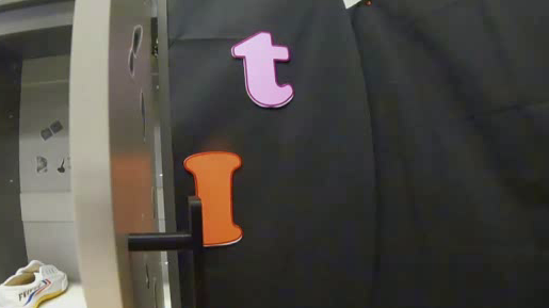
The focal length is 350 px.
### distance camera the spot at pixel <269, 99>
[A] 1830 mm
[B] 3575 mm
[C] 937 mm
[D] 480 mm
C

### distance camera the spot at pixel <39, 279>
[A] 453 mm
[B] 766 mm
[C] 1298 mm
A

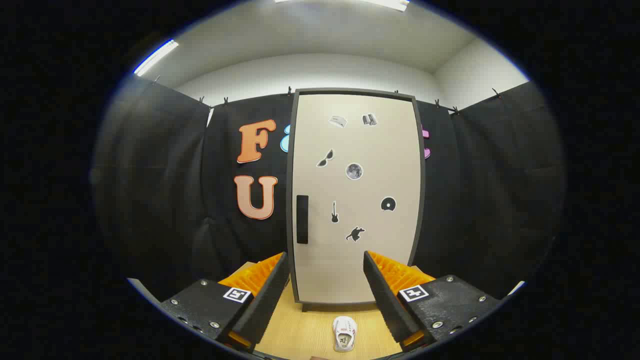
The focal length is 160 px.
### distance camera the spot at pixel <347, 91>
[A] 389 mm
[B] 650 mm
A

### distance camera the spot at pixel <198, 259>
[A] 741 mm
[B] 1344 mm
A

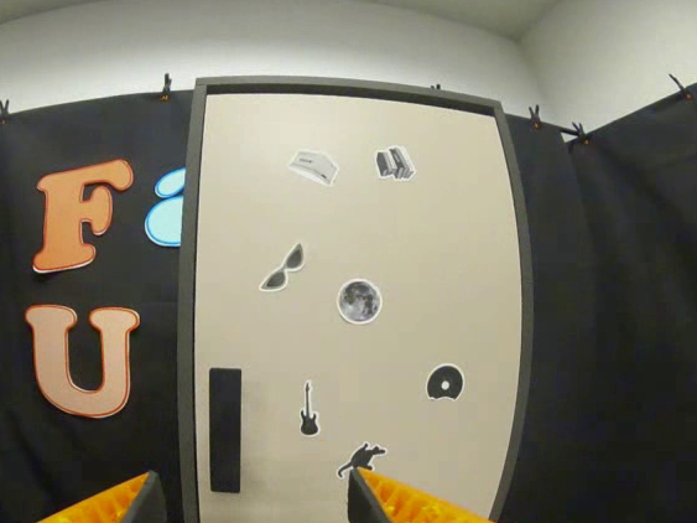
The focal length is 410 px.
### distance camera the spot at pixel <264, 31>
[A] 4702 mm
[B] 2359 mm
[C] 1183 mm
C

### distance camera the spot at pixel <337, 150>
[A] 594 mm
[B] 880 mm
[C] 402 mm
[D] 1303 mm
C

